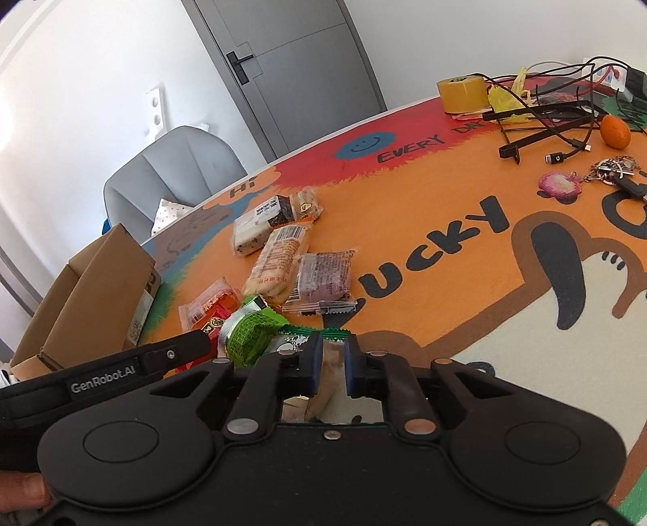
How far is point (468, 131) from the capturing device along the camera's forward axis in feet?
1.114

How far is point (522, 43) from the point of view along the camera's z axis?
50.4cm

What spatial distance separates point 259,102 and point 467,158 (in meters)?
1.699

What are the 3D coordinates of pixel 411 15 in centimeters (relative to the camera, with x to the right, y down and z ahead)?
(32.3, -102.1, 87.8)

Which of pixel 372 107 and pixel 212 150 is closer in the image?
pixel 212 150

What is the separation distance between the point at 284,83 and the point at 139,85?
3.073ft

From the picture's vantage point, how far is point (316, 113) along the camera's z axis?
1.747m

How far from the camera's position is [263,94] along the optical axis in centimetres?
159.4

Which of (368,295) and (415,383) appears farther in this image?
(368,295)

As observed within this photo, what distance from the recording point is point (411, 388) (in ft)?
0.245

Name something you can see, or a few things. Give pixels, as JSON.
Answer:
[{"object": "green-edged cookie bag", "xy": [291, 342]}]

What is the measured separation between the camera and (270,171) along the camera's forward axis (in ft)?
1.633

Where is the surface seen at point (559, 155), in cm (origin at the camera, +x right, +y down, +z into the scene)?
(22.8, -11.2, 22.4)

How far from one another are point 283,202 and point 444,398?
273 millimetres

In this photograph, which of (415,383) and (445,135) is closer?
(415,383)

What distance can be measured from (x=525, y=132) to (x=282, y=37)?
67.84 inches

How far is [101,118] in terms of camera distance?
4.431 ft

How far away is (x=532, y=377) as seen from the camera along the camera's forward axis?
12.4 centimetres
